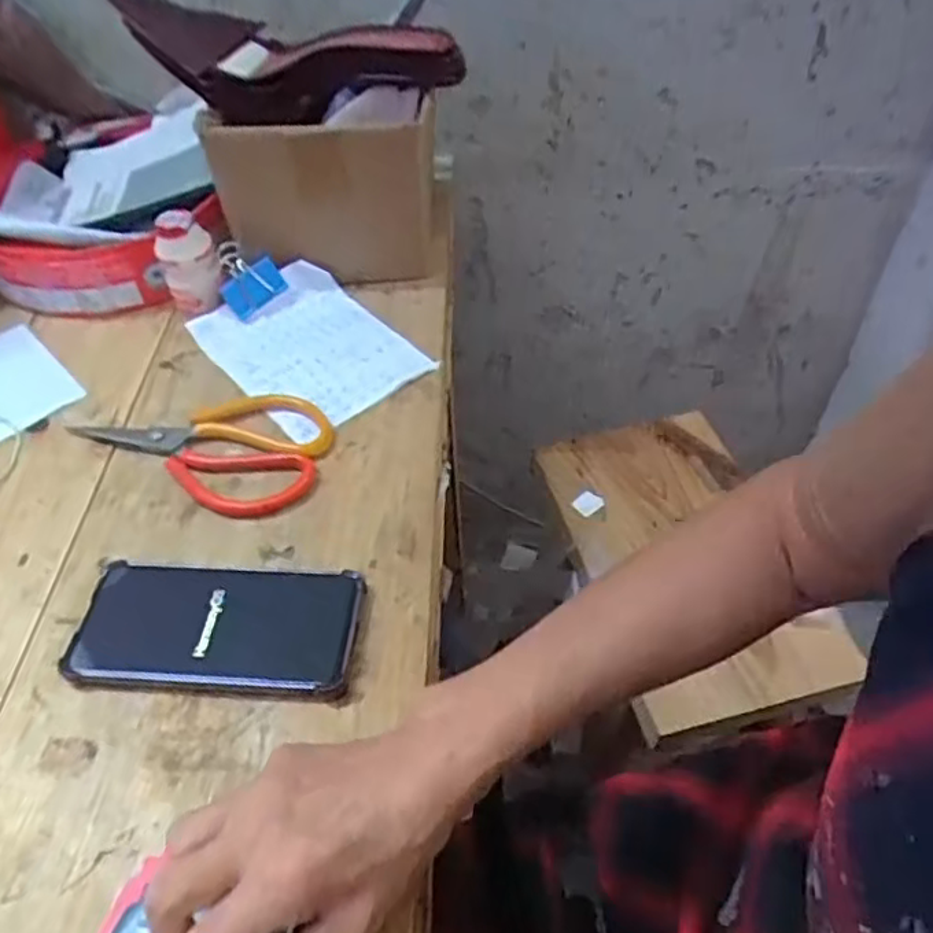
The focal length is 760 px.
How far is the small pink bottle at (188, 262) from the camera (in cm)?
64.8
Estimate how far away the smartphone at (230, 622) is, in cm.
45.6
